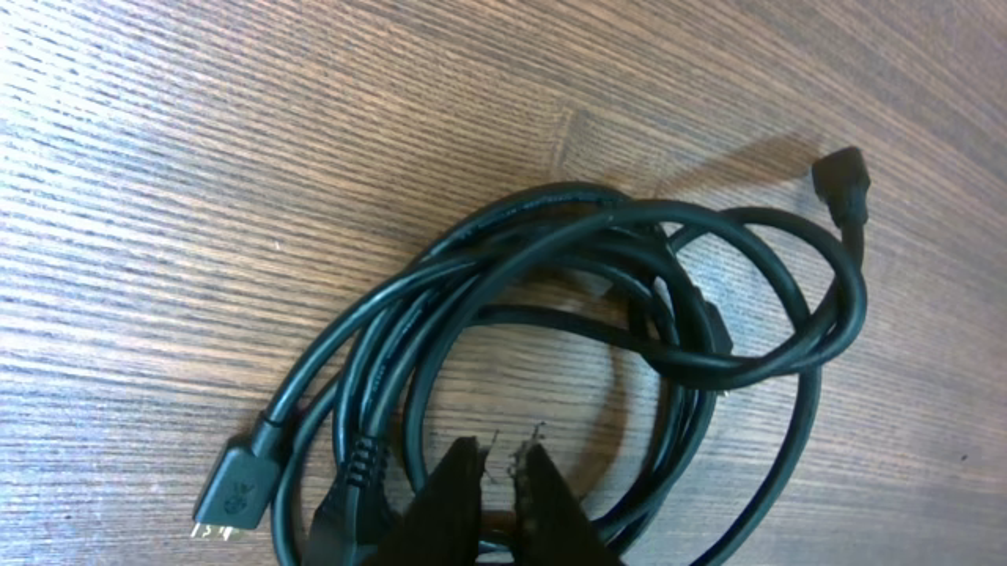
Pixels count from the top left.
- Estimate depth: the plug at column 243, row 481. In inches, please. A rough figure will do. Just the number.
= 5
